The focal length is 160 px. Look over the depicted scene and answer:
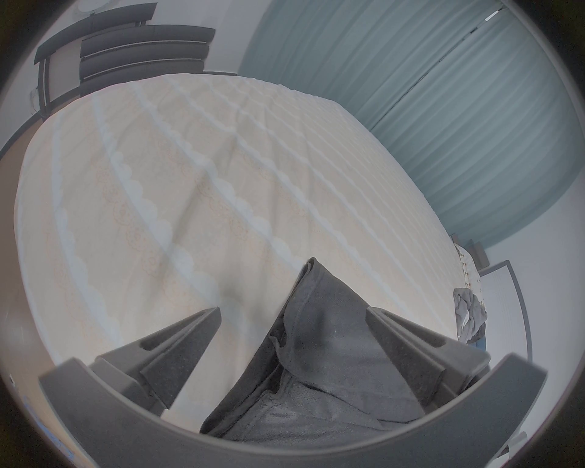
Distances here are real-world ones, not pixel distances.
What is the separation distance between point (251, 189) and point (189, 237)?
3.36 inches

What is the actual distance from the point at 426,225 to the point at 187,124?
0.83 metres

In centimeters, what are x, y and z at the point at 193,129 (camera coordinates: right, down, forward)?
(-12.9, -14.0, 16.6)

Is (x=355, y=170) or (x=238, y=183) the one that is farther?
(x=355, y=170)

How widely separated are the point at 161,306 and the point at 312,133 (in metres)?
0.41

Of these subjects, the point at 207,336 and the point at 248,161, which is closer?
the point at 207,336

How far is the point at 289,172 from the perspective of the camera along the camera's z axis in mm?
217

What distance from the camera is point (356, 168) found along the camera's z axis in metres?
0.36

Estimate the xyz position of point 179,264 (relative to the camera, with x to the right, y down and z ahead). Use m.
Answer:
(-0.084, 0.022, 0.104)

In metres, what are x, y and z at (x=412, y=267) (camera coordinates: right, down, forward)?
(0.270, 0.073, 0.299)

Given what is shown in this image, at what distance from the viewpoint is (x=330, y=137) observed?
38.7 cm

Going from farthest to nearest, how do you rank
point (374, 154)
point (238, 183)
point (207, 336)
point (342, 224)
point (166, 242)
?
point (374, 154), point (342, 224), point (238, 183), point (166, 242), point (207, 336)

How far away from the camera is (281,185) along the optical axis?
0.642ft

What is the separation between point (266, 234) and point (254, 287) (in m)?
0.05

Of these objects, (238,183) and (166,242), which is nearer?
(166,242)

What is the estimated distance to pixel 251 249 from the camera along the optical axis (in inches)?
5.52

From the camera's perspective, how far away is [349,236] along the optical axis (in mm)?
223

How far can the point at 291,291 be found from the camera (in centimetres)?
14.4

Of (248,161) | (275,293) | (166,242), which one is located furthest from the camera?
(248,161)

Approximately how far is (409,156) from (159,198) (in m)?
1.55

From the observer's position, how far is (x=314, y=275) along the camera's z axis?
0.483ft

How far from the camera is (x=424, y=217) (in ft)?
1.97

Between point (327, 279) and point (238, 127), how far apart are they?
0.814 ft
